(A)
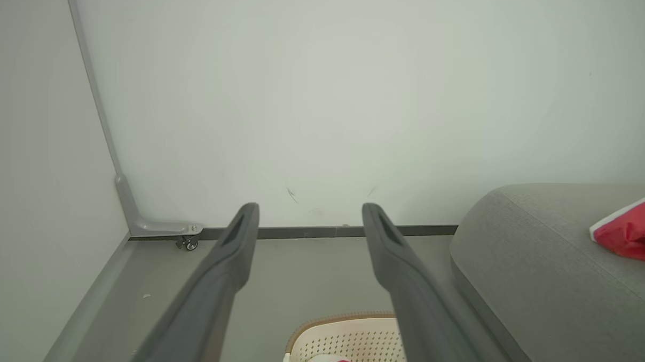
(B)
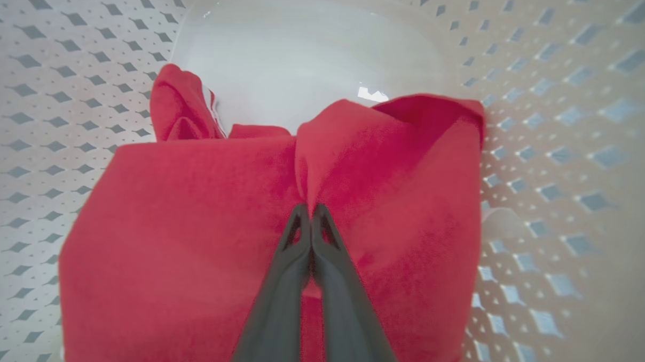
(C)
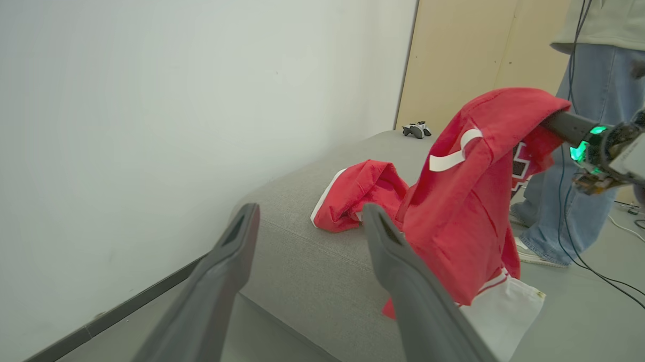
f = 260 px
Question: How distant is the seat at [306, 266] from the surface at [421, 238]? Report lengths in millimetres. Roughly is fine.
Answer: Approximately 302 mm.

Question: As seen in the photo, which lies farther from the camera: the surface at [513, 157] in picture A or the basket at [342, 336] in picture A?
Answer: It's the surface at [513, 157] in picture A.

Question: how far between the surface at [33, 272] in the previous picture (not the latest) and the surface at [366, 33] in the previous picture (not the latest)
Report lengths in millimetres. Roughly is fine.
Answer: About 257 mm.

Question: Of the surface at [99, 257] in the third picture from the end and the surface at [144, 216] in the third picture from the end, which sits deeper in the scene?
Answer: It would be the surface at [144, 216] in the third picture from the end.

